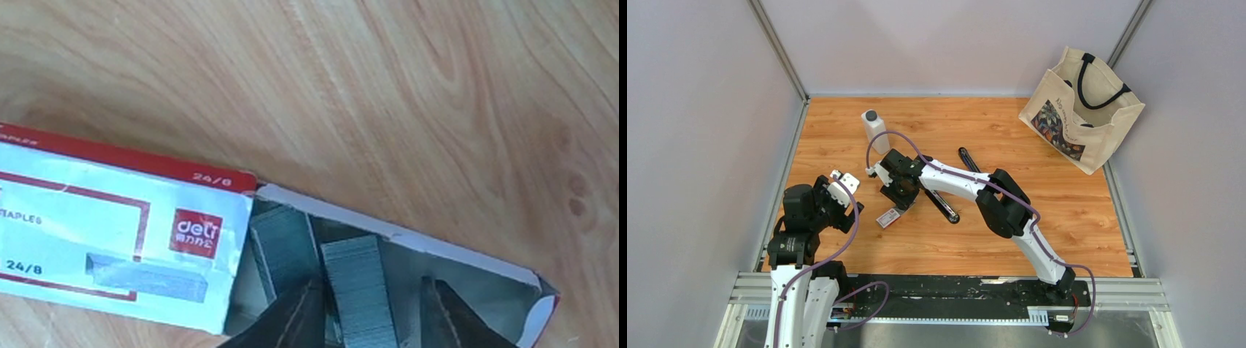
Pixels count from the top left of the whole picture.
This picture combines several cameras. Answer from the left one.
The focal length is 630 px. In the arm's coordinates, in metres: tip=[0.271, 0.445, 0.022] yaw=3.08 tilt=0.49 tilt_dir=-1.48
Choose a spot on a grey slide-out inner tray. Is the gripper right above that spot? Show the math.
Grey slide-out inner tray: pixel (479, 284)
Spot straight below the gripper: (352, 290)
Error right in the image ≈ 0.030 m
Error up in the image ≈ 0.005 m
Image right, in the arm's axes = (cos(yaw), sin(yaw)) = (cos(3.08), sin(3.08)) = (-0.998, 0.062)
Image up, in the arm's axes = (-sin(yaw), cos(yaw)) = (-0.062, -0.998)
Move = error right · image right + error up · image up = 0.030 · (-0.998, 0.062) + 0.005 · (-0.062, -0.998) = (-0.030, -0.003) m
Target = tip + move = (0.271, 0.445) + (-0.030, -0.003) = (0.241, 0.442) m
Distance to move = √((-0.030)² + (-0.003)²) = 0.030 m
Lined up (within 0.02 m)? 0.030 ≥ 0.02, so no
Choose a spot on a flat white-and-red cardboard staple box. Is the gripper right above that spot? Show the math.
Flat white-and-red cardboard staple box: pixel (72, 226)
Spot straight below the gripper: (352, 290)
Error right in the image ≈ -0.055 m
Error up in the image ≈ 0.024 m
Image right, in the arm's axes = (cos(yaw), sin(yaw)) = (cos(3.08), sin(3.08)) = (-0.998, 0.062)
Image up, in the arm's axes = (-sin(yaw), cos(yaw)) = (-0.062, -0.998)
Move = error right · image right + error up · image up = -0.055 · (-0.998, 0.062) + 0.024 · (-0.062, -0.998) = (0.053, -0.027) m
Target = tip + move = (0.271, 0.445) + (0.053, -0.027) = (0.324, 0.418) m
Distance to move = √(0.053² + (-0.027)²) = 0.059 m
Lined up (within 0.02 m)? 0.059 ≥ 0.02, so no
